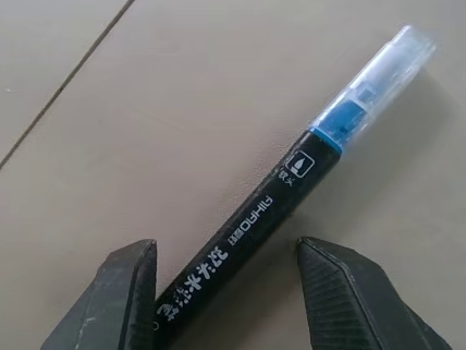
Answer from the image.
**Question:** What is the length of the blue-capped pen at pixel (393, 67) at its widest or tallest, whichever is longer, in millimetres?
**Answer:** Around 88 millimetres

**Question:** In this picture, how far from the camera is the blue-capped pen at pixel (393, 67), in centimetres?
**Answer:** Around 9.3 centimetres

